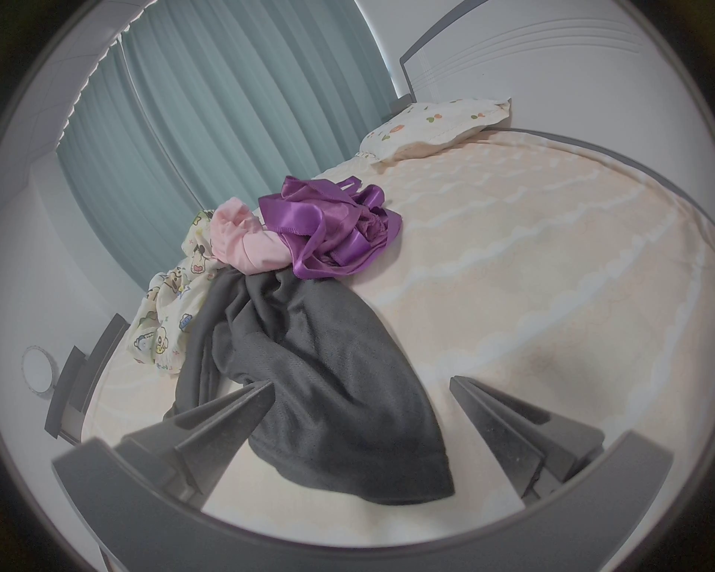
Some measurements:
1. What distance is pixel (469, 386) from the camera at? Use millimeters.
74
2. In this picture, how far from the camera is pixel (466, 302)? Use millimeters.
124
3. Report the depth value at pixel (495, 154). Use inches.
12.1
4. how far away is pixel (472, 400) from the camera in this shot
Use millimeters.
68
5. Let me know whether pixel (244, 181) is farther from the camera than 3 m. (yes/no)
No.
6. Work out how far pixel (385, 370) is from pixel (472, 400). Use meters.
0.049
